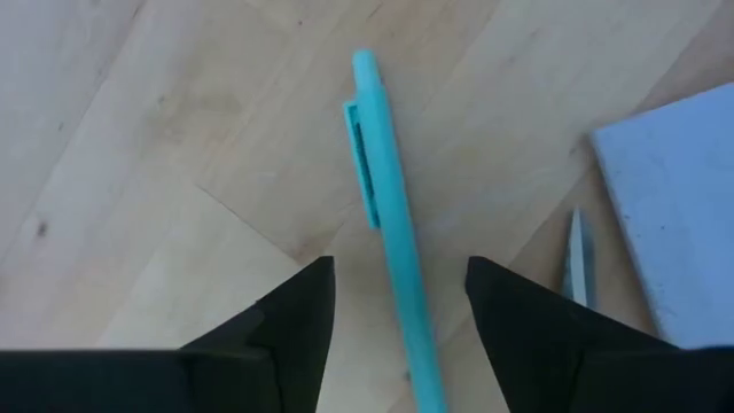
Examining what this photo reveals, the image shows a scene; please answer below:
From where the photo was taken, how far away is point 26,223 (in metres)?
0.124

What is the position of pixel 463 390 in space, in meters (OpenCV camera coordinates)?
(0.027, 0.051, 0.104)

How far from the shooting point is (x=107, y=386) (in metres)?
0.036

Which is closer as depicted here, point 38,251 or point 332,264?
point 332,264

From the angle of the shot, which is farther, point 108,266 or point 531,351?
point 108,266

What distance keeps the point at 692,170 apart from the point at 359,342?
0.095 metres

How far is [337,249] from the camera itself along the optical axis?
0.107 metres

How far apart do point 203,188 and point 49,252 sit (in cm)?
6.2

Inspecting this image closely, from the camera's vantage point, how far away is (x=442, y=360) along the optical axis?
0.345ft

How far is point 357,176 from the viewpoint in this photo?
10.4 centimetres

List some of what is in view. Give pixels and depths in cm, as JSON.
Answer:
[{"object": "turquoise pen", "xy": [388, 218], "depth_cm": 10.1}]

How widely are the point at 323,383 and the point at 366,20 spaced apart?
0.105 meters

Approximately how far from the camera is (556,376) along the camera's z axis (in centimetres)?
6.5

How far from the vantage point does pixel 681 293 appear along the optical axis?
0.090m

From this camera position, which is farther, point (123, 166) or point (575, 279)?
point (123, 166)

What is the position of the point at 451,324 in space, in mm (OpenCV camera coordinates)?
(23, 32, 104)

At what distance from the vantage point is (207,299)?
0.115 meters

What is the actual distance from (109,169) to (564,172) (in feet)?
0.444
